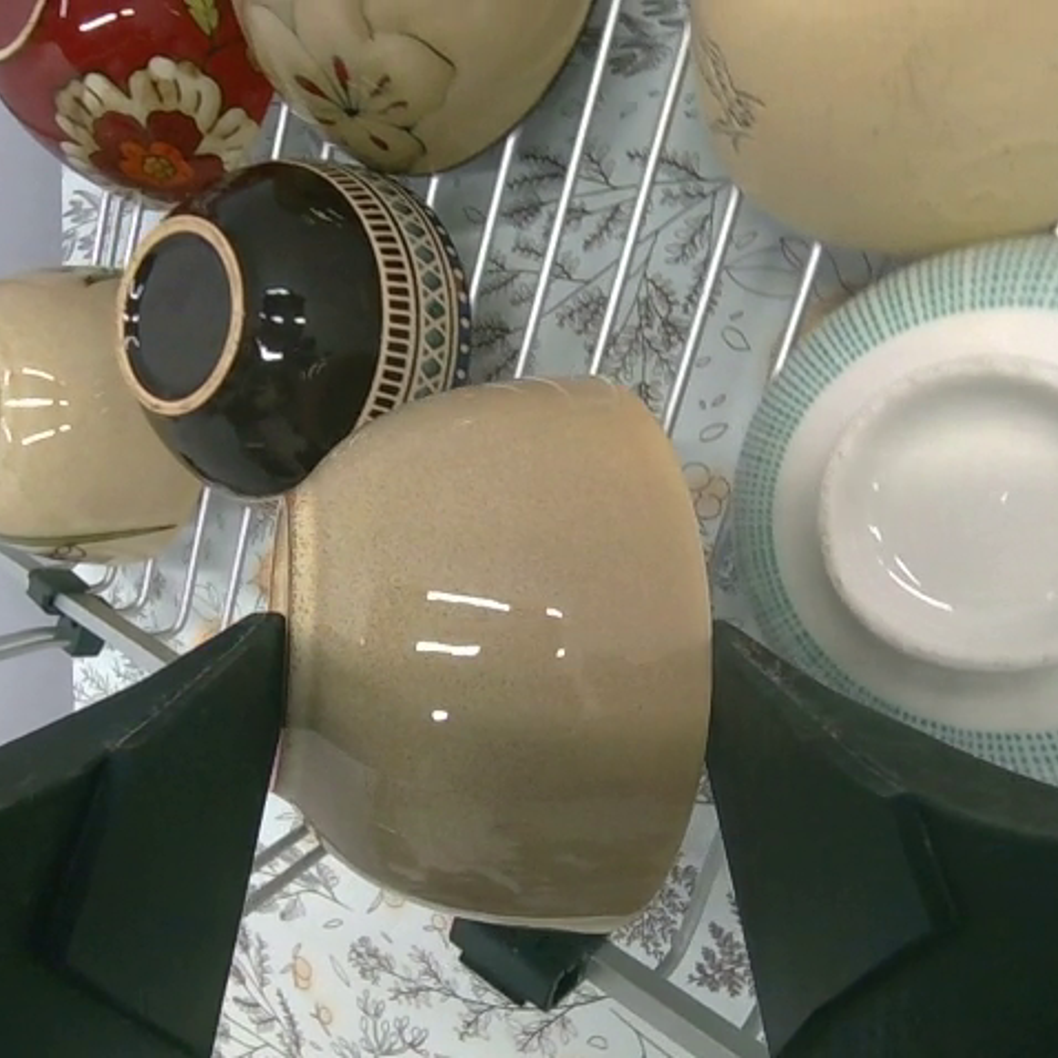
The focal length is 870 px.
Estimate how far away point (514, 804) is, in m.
0.127
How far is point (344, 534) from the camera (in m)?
0.135
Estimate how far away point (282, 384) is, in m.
0.223
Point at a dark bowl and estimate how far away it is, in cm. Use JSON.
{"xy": [295, 304], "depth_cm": 21.9}
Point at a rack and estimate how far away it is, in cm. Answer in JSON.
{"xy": [94, 614], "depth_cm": 31.9}
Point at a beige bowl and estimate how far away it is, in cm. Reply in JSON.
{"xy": [29, 432], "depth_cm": 27.7}
